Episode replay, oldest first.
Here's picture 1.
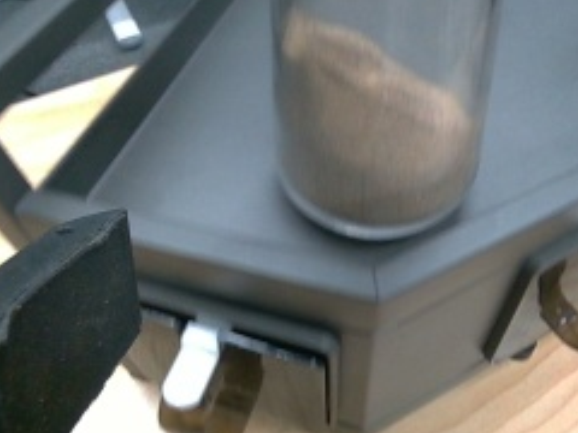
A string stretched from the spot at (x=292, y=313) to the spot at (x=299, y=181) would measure 42 mm.
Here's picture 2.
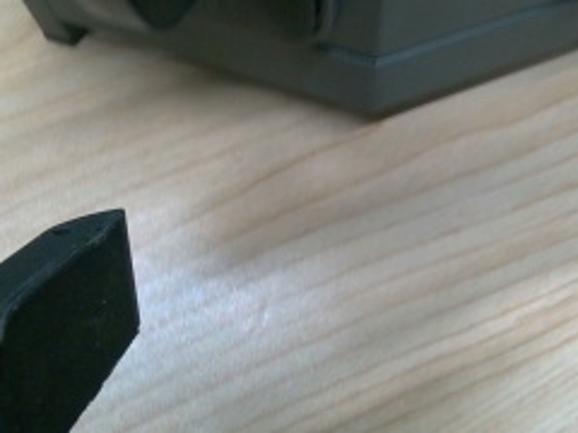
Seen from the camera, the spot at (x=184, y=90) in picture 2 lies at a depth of 191 mm.
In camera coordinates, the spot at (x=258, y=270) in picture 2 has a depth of 159 mm.
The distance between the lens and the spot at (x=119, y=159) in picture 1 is 196 mm.
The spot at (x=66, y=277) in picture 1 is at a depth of 76 mm.
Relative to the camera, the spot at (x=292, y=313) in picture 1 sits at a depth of 147 mm.
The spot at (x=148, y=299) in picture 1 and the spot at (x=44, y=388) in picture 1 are 86 mm apart.
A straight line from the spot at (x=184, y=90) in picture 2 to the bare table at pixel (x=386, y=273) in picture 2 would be 99 mm long.
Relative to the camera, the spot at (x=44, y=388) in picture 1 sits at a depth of 73 mm.
